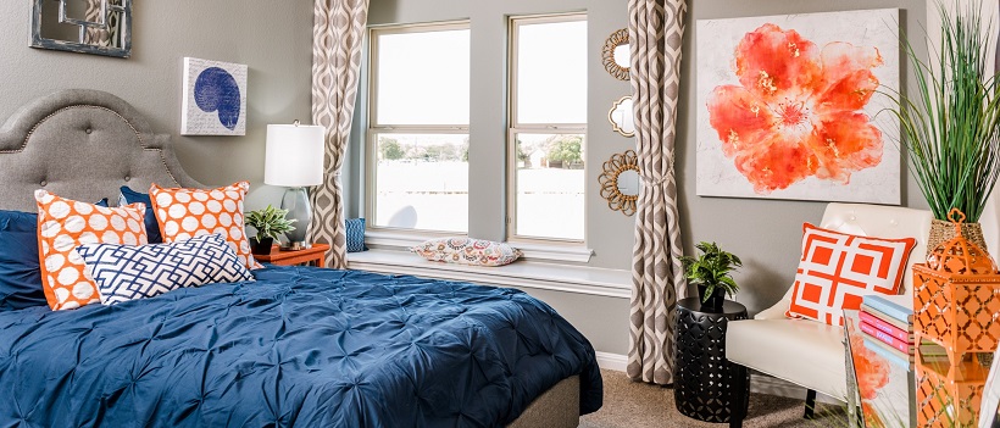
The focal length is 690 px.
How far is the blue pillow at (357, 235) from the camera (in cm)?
468.8
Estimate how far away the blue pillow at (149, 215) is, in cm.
304.5
